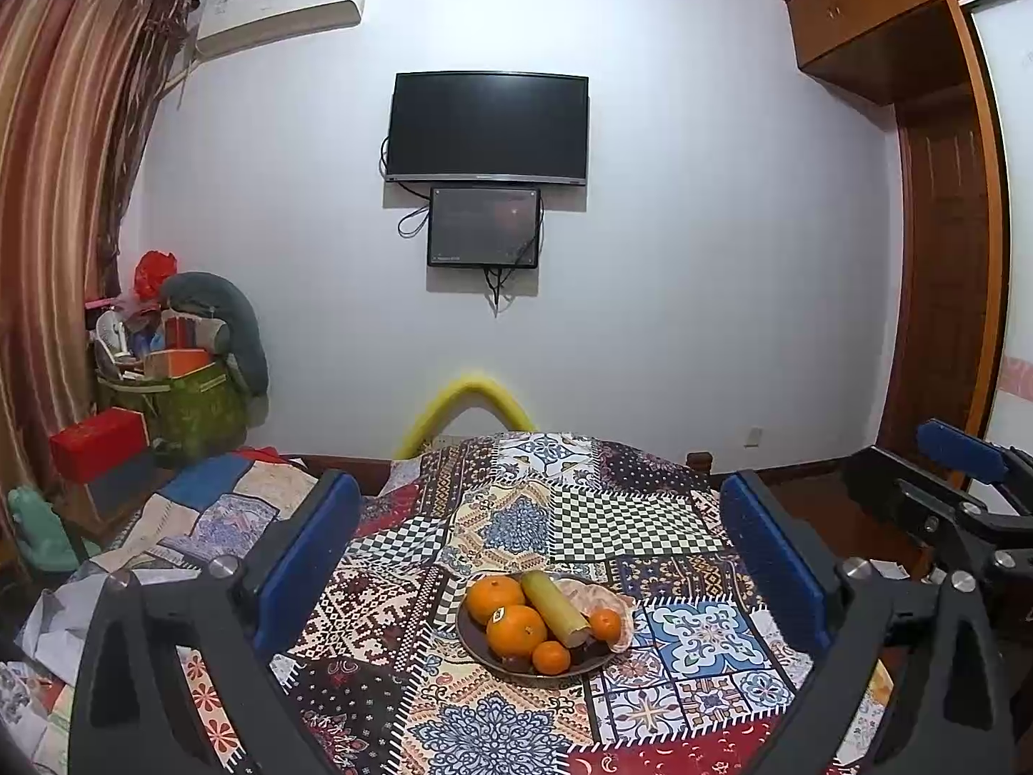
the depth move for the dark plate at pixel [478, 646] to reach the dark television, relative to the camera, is farther
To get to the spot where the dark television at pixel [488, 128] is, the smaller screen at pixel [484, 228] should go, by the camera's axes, 8 millimetres to the right, 370 millimetres up and 66 millimetres back.
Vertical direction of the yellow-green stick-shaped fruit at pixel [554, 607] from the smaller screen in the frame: down
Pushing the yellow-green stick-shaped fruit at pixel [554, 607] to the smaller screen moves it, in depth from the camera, farther
